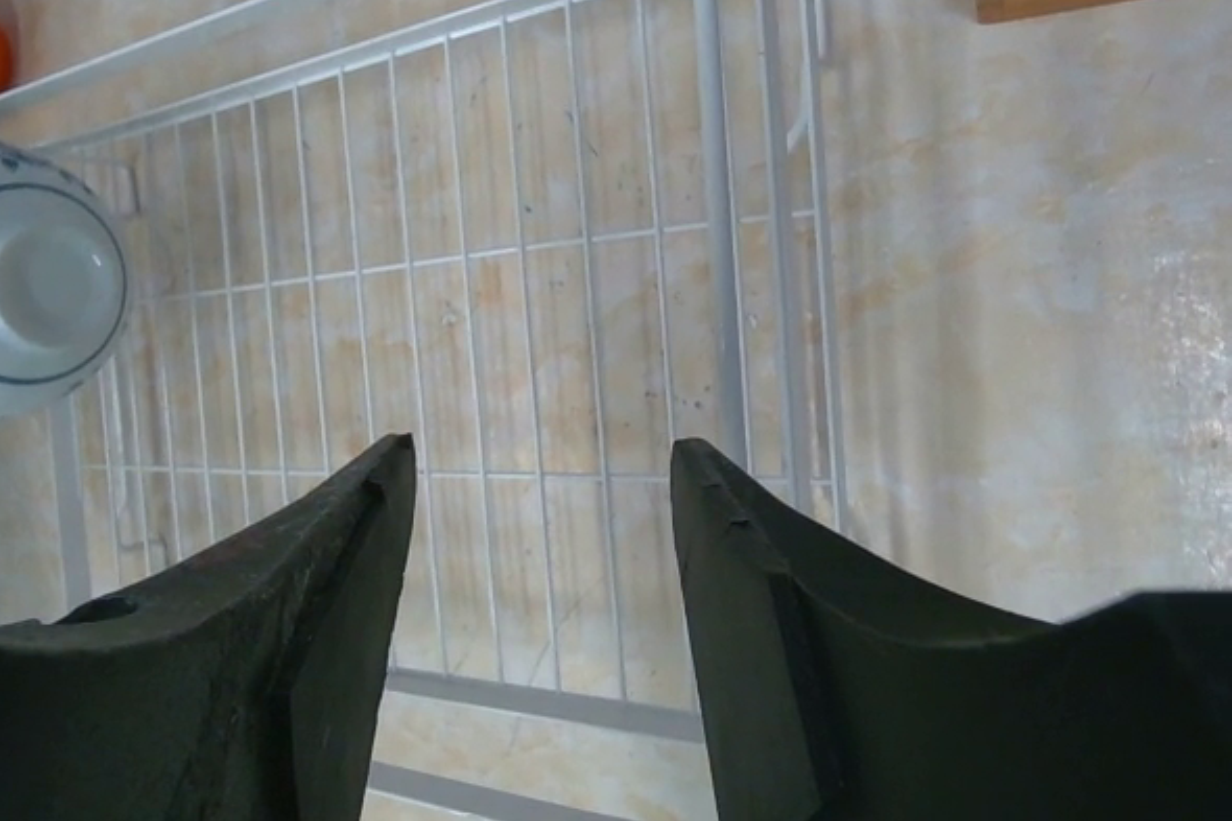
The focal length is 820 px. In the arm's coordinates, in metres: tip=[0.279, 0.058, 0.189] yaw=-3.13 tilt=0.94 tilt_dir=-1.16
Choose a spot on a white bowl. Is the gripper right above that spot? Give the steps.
White bowl: at (13, 283)
Going straight down, the gripper lands at: (775, 372)
Gap right in the image ≈ -0.247 m
Gap up in the image ≈ 0.032 m
Image right, in the arm's axes = (cos(yaw), sin(yaw)) = (cos(-3.13), sin(-3.13)) = (-1.000, -0.012)
Image up, in the arm's axes = (-sin(yaw), cos(yaw)) = (0.012, -1.000)
Move = gap right * image right + gap up * image up = -0.247 * (-1.000, -0.012) + 0.032 * (0.012, -1.000) = (0.247, -0.029) m
Goal = tip + move = (0.279, 0.058) + (0.247, -0.029) = (0.526, 0.029) m
Distance to move = sqrt(0.247^2 + (-0.029)^2) = 0.249 m
Lined up (within 0.02 m)? 0.249 >= 0.02, so no
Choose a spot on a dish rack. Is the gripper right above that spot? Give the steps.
Dish rack: at (449, 203)
Going straight down, the gripper lands at: (775, 372)
Gap right in the image ≈ -0.146 m
Gap up in the image ≈ 0.070 m
Image right, in the arm's axes = (cos(yaw), sin(yaw)) = (cos(-3.13), sin(-3.13)) = (-1.000, -0.012)
Image up, in the arm's axes = (-sin(yaw), cos(yaw)) = (0.012, -1.000)
Move = gap right * image right + gap up * image up = -0.146 * (-1.000, -0.012) + 0.070 * (0.012, -1.000) = (0.147, -0.068) m
Goal = tip + move = (0.279, 0.058) + (0.147, -0.068) = (0.426, -0.010) m
Distance to move = sqrt(0.147^2 + (-0.068)^2) = 0.162 m
Lined up (within 0.02 m)? 0.162 >= 0.02, so no
